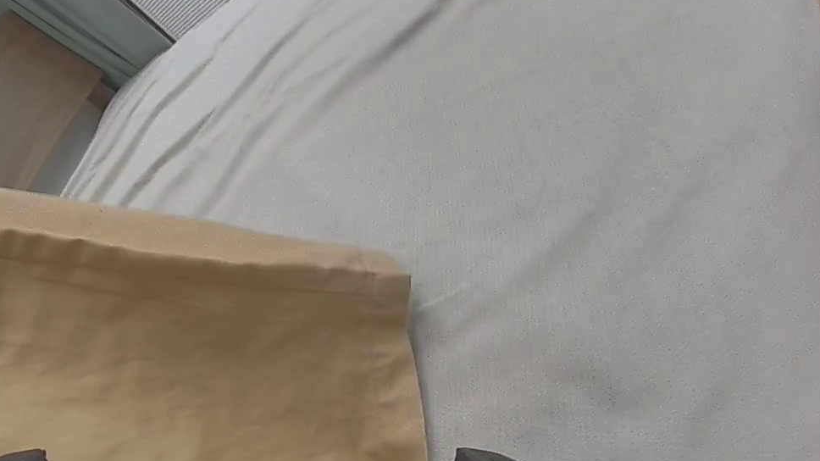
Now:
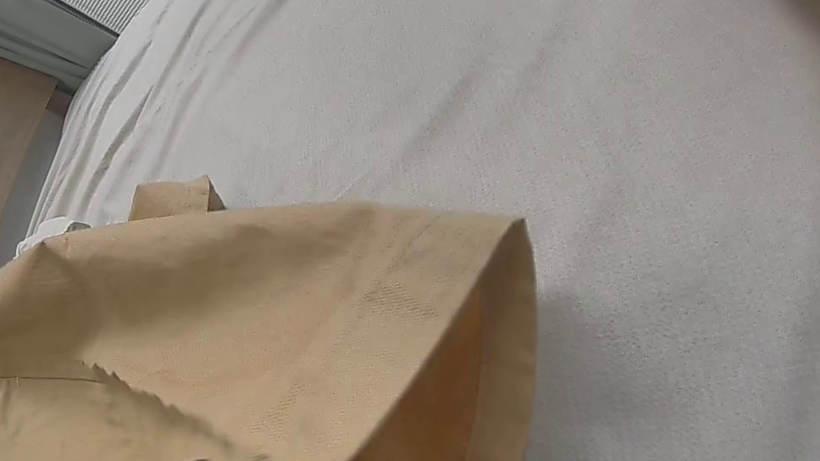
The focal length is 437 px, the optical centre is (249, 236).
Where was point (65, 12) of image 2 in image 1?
[125, 6]
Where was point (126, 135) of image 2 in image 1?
[176, 152]
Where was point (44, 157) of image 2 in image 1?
[76, 147]
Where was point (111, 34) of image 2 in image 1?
[167, 39]
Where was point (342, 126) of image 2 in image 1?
[447, 223]
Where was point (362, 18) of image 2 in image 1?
[478, 107]
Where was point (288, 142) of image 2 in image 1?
[379, 222]
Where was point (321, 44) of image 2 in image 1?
[427, 122]
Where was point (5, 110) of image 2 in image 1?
[46, 92]
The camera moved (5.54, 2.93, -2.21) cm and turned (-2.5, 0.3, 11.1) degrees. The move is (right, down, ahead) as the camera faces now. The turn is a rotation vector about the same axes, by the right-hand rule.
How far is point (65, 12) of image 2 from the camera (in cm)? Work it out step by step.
Same point in image 1: (125, 6)
Lens distortion: too large to triangulate
Estimated depth ≈ 121.5 cm
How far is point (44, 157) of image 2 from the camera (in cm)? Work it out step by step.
Same point in image 1: (76, 147)
Lens distortion: too large to triangulate
Estimated depth ≈ 126.6 cm
